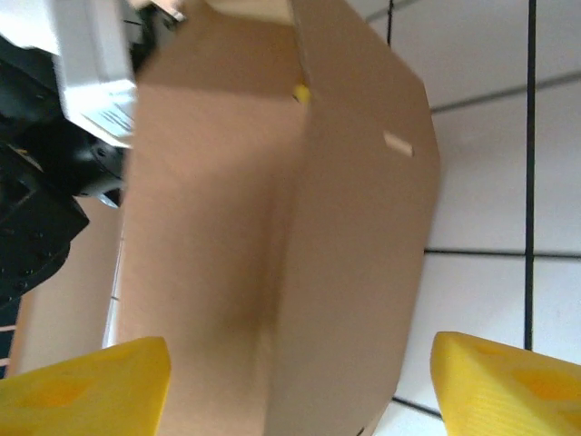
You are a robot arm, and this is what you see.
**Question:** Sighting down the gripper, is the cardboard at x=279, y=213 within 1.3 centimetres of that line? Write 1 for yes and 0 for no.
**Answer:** 0

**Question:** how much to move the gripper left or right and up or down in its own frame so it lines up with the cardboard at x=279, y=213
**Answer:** left: 0.5 centimetres, up: 3.0 centimetres

